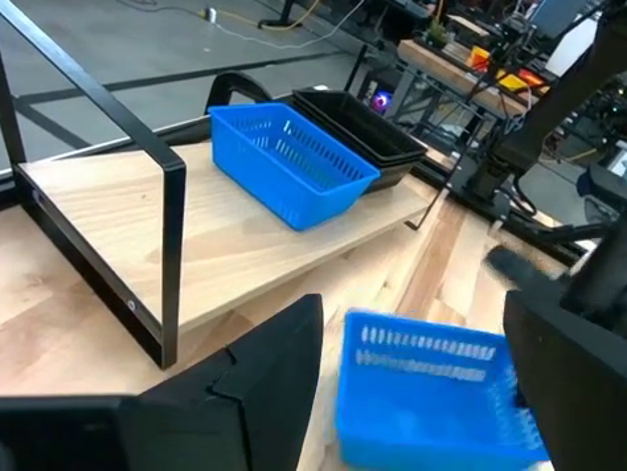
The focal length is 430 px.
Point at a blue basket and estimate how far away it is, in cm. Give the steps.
Location: (294, 191)
Endpoints: (210, 109), (347, 207)
Size in the image = √((347 − 210)² + (207 − 109)²) = 168 px
True size ≈ 16.2 cm
Distance = focal length × true size ÷ size in the image = 430 × 16.2 ÷ 168 = 41.5 cm
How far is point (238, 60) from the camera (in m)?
3.062
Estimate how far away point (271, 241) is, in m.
0.394
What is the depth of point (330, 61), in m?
3.952
